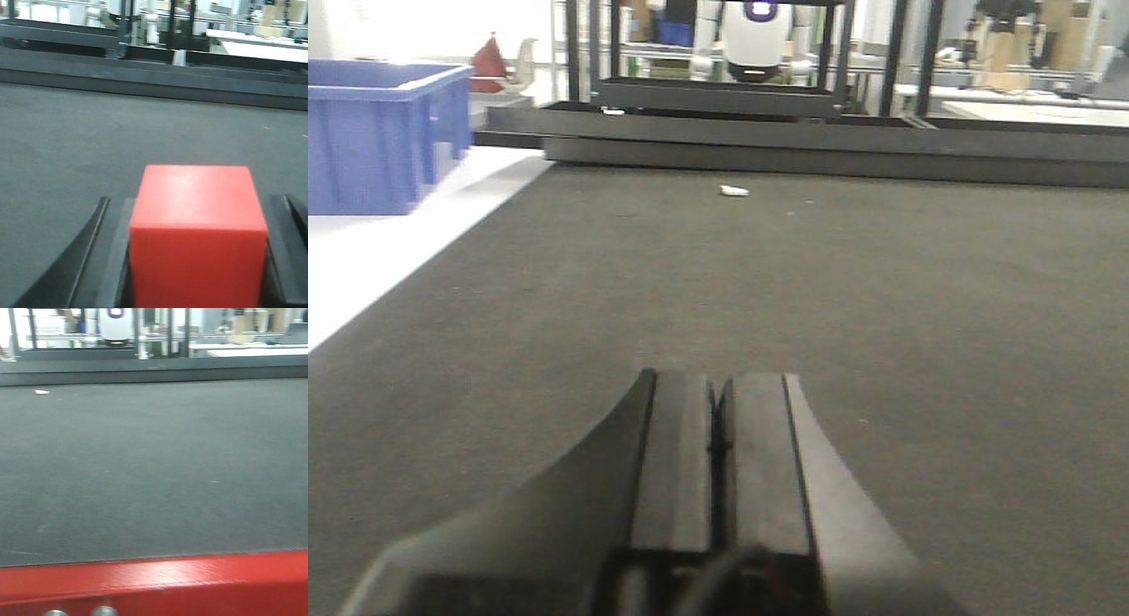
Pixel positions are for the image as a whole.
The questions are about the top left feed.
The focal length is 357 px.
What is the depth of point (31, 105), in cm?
88.8
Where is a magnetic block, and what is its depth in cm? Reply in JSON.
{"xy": [198, 231], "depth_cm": 8.8}
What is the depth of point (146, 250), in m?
0.092
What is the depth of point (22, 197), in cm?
53.2
